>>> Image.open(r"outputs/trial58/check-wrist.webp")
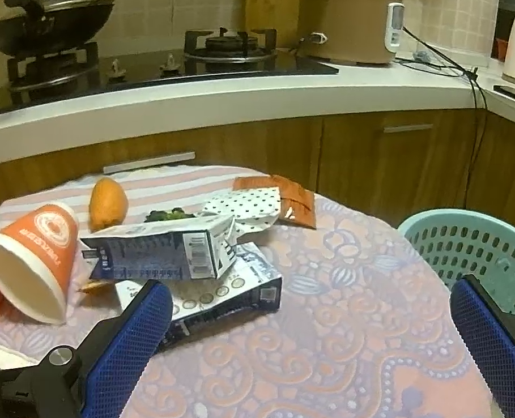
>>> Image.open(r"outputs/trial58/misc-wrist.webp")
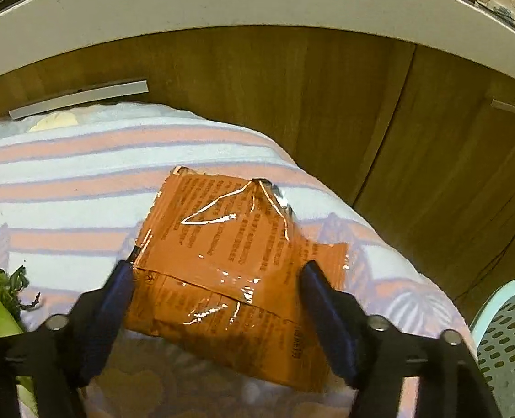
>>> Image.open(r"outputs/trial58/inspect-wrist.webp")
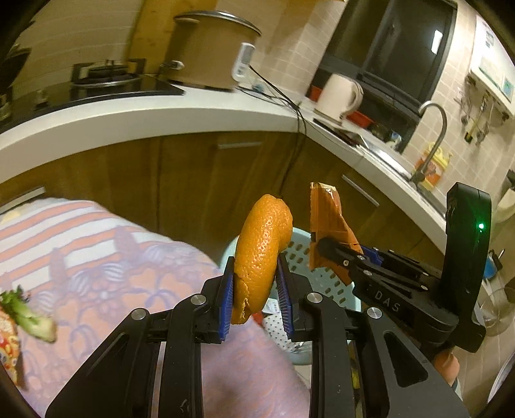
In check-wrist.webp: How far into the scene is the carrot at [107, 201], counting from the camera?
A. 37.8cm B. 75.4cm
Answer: A
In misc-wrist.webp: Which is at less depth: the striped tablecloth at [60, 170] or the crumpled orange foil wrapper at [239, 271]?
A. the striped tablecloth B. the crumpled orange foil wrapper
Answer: B
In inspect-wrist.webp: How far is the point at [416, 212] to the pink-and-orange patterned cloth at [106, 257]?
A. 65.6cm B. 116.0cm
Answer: A
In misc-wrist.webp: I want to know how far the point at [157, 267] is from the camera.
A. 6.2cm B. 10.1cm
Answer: B
